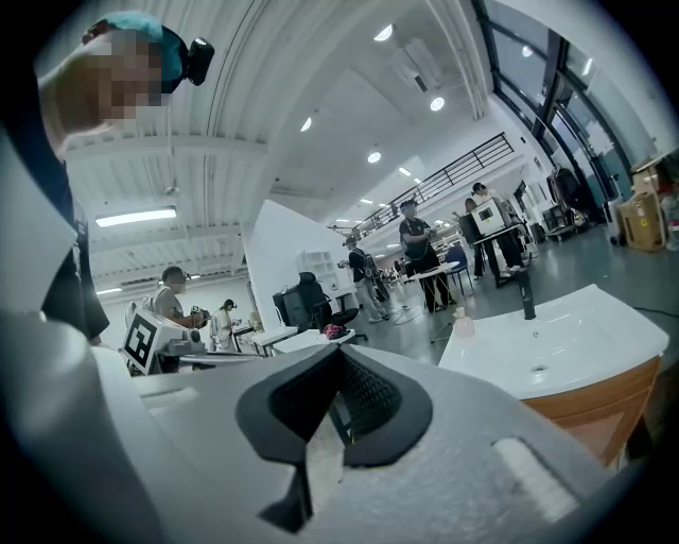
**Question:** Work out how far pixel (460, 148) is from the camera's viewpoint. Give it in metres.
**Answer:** Estimated at 3.964m.

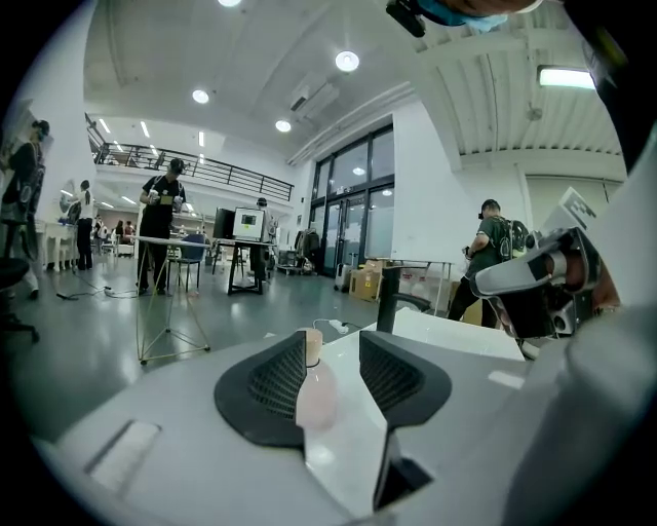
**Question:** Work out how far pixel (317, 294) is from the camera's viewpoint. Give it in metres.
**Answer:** Estimated at 2.563m.

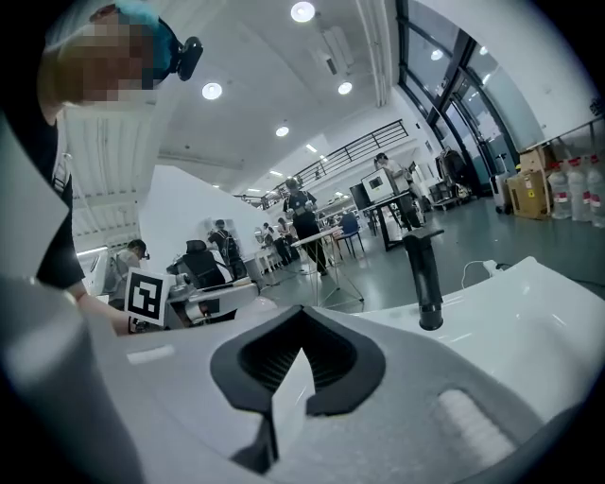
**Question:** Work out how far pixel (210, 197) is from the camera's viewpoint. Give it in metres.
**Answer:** Estimated at 3.447m.

